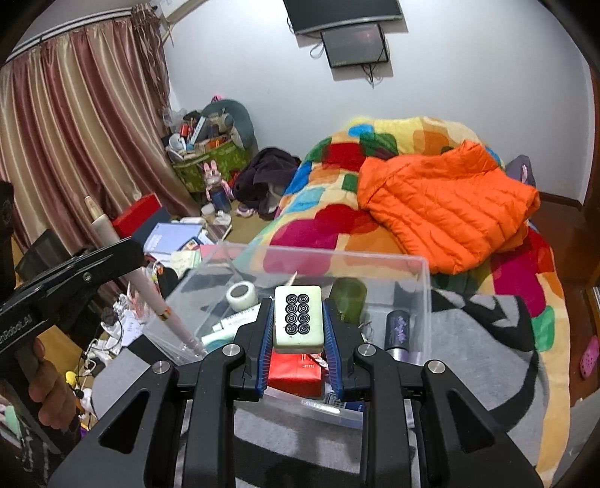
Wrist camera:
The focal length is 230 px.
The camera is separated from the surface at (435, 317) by 22 centimeters.
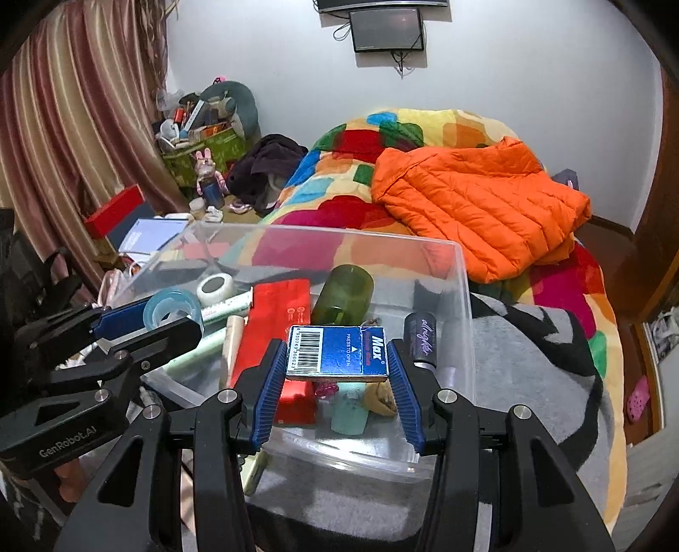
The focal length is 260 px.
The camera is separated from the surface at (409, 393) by 8 centimeters.
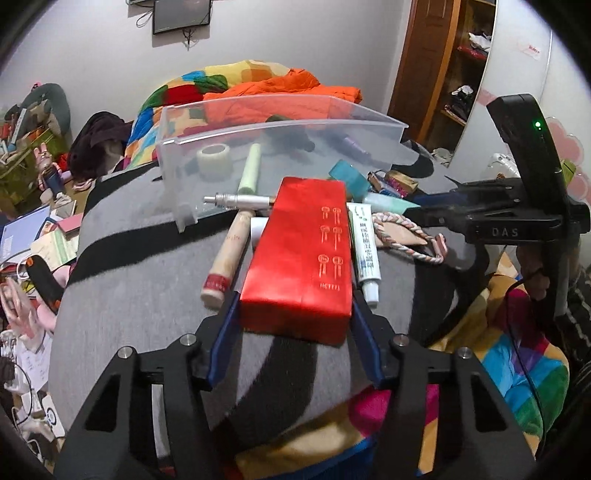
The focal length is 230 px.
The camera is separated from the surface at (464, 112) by 104 centimeters.
